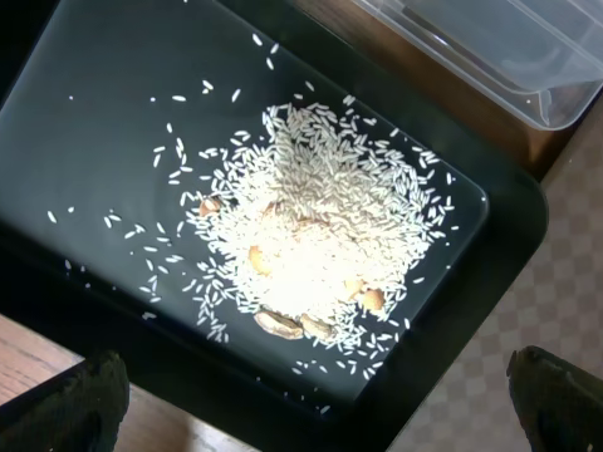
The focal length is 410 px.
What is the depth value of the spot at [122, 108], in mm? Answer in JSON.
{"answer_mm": 211}
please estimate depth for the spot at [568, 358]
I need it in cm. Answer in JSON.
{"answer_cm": 24.5}
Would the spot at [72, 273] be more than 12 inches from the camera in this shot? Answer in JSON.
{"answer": false}
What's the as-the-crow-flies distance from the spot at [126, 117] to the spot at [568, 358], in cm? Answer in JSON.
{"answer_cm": 29.2}
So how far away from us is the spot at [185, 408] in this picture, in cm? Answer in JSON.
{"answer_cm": 19.7}
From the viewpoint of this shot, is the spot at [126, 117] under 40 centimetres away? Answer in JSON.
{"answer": true}
